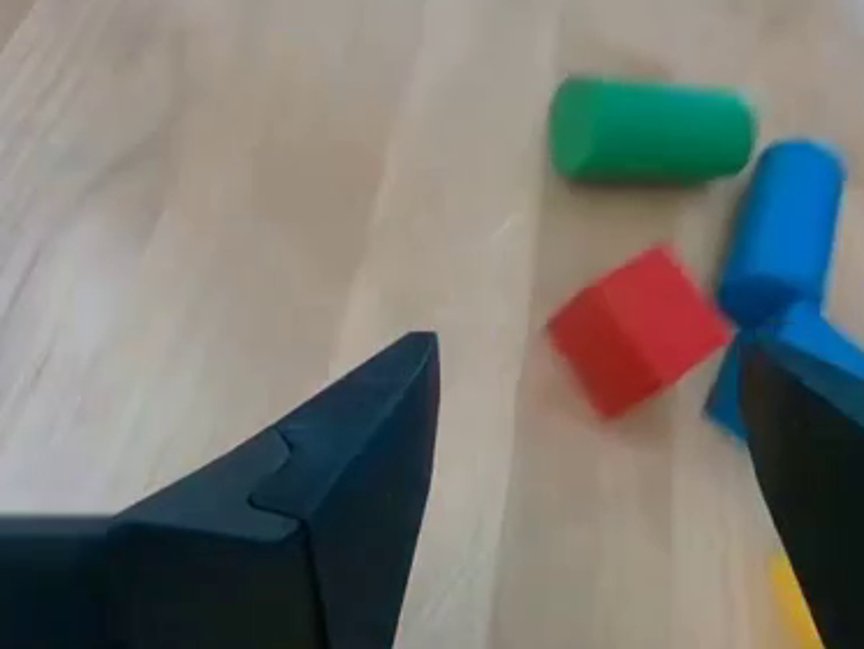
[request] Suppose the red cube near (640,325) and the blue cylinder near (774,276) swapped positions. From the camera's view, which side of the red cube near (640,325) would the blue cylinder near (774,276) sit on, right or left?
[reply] Left
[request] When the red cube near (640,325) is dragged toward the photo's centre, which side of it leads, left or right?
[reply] Left
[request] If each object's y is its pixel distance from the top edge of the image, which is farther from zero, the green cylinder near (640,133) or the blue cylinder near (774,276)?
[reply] The blue cylinder
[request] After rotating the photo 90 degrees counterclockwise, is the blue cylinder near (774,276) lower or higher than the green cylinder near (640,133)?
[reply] Higher
